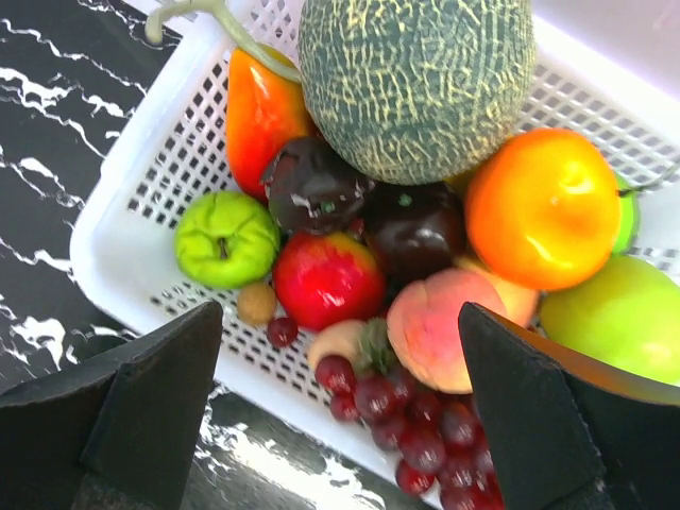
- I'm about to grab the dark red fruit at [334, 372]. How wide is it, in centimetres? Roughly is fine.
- Around 2 centimetres across.
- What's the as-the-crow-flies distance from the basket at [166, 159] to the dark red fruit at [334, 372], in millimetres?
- ~155 millimetres
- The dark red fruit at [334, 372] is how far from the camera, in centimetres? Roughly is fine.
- That's 21 centimetres.
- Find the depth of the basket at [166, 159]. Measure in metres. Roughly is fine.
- The camera is 0.24 metres from the basket at [166, 159].
